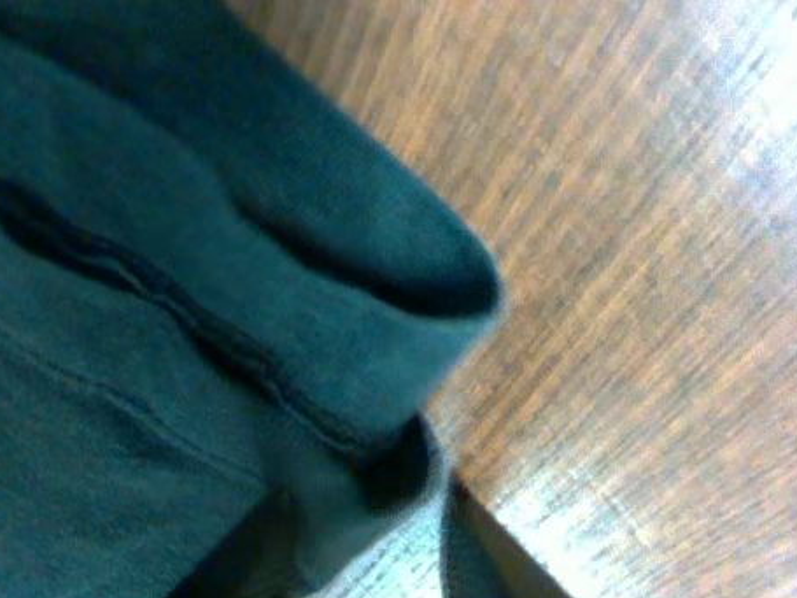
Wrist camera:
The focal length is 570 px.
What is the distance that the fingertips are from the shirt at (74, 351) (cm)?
Close to 5.4 cm.

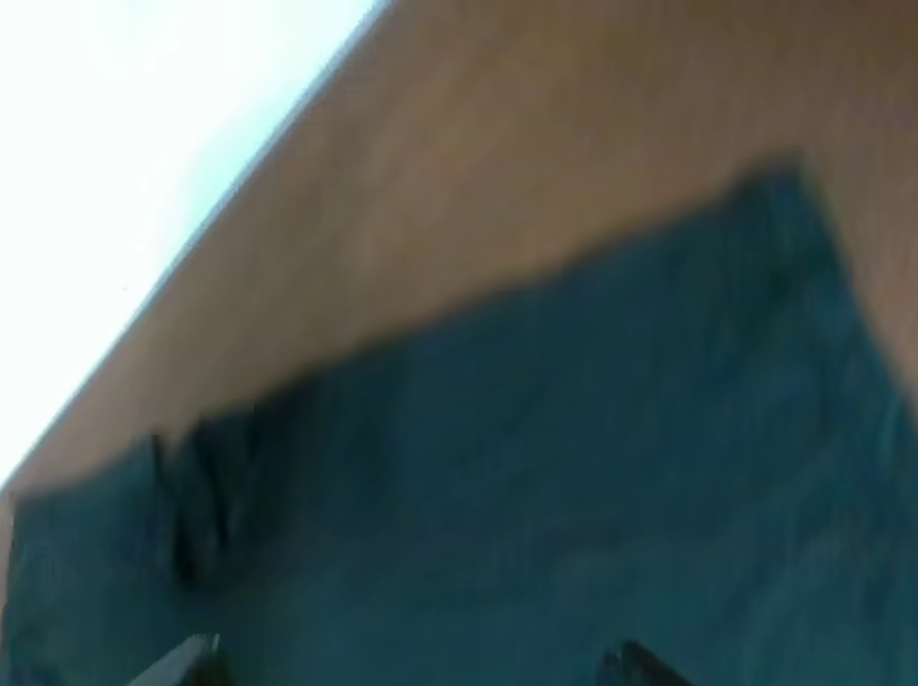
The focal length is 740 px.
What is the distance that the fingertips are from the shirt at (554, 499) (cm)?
Close to 31.6 cm.

